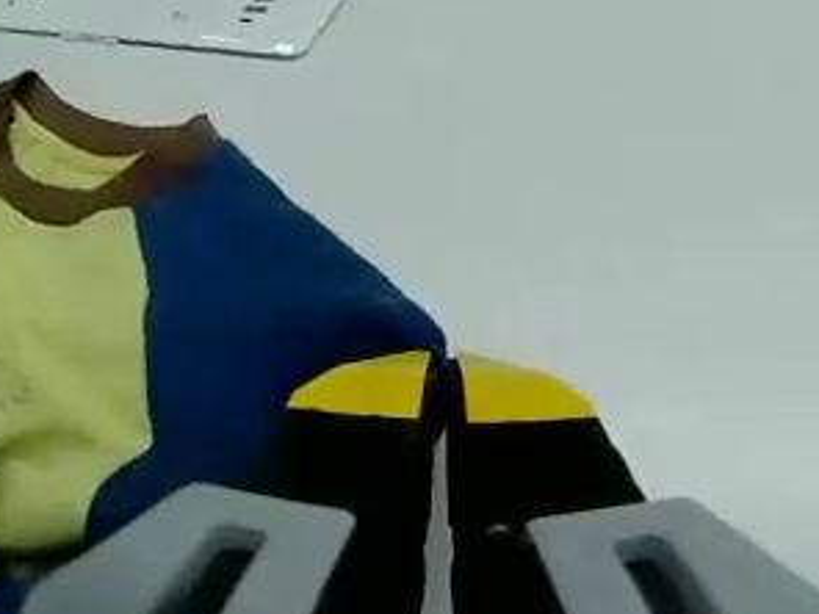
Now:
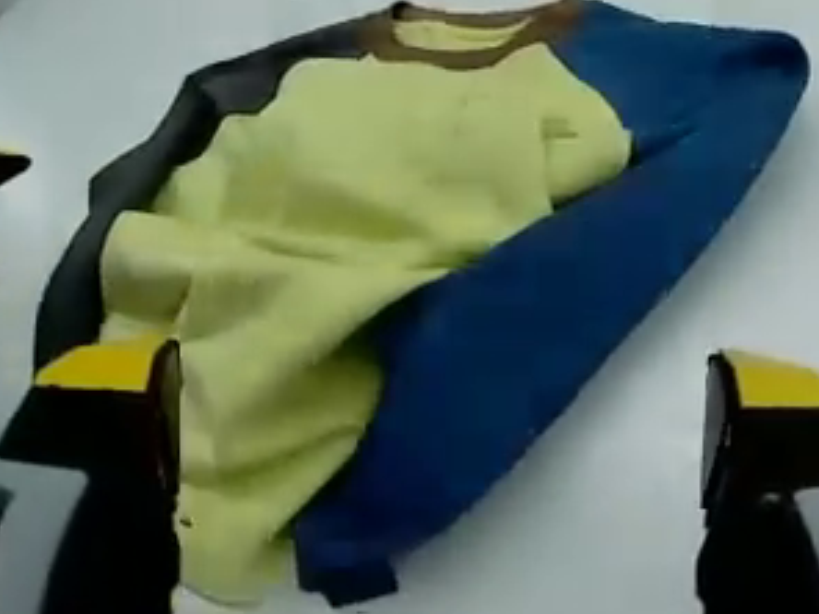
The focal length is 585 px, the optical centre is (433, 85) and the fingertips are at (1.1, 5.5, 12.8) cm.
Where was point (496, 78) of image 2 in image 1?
[64, 252]
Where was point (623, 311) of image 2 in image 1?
out of view
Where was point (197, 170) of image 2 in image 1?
out of view
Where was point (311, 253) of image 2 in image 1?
out of view
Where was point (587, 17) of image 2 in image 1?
[203, 172]
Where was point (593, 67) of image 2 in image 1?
[174, 270]
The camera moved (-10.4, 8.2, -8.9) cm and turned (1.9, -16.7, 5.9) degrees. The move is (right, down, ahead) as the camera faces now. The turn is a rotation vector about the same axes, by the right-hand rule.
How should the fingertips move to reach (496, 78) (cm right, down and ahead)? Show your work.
In image 1: (64, 252)
Lens distortion: too large to triangulate
Depth by eye ≈ 29.2 cm
Right of the camera = (x − centre x) × depth ÷ focal length = (496 − 433) × 29.2 ÷ 585 = 3.1 cm
Down from the camera = (y − centre y) × depth ÷ focal length = (78 − 85) × 29.2 ÷ 585 = -0.3 cm
From the fingertips = (right, down, depth) − fingertips = (3.1, -0.3, 29.2) − (1.1, 5.5, 12.8) = (2.0, -5.8, 16.4) cm
Between the fingers? no
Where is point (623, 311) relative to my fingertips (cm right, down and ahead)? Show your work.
In image 1: out of view, so can't triangulate
Depth by eye ≈ 15.6 cm
Right of the camera ≈ 5.6 cm
Down from the camera ≈ 6.6 cm
From the fingertips = (right, down, depth) − fingertips = (5.6, 6.6, 15.6) − (1.1, 5.5, 12.8) = (4.5, 1.1, 2.8) cm
Between the fingers? no
